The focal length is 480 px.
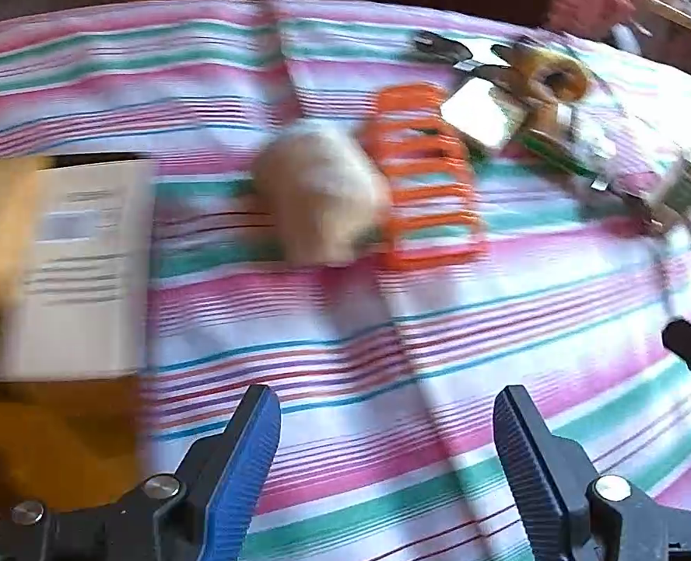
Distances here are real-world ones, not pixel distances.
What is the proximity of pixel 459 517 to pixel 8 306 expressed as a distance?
0.655 ft

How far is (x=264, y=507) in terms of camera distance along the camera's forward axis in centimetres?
17.3

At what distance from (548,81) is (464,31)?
0.142 m

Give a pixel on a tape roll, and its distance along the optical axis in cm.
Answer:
[543, 71], 32.5 cm

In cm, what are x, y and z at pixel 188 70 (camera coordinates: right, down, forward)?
(-11.3, -14.6, 30.2)

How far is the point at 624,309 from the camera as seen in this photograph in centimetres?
27.4

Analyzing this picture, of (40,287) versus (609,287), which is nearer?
(40,287)

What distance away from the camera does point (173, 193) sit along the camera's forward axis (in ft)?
0.793

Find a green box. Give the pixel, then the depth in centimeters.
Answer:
(683,183), 29.6 centimeters

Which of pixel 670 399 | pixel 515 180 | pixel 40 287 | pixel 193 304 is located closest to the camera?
pixel 40 287

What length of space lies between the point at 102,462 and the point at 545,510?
0.570 feet

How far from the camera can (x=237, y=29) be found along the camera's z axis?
348mm

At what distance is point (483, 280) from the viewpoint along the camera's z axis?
257 mm

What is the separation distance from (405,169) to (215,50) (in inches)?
7.24

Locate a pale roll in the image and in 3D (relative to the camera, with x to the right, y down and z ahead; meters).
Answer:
(318, 195), at (-0.013, -0.039, 0.218)

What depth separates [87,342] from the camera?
5.65 inches

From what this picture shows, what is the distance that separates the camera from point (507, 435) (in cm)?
10.1

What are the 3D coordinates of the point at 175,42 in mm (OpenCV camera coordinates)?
(-133, -180, 317)

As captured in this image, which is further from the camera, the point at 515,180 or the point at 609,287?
the point at 515,180

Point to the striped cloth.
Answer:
(396, 346)

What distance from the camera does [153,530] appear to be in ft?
0.220

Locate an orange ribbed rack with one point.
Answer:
[426, 175]
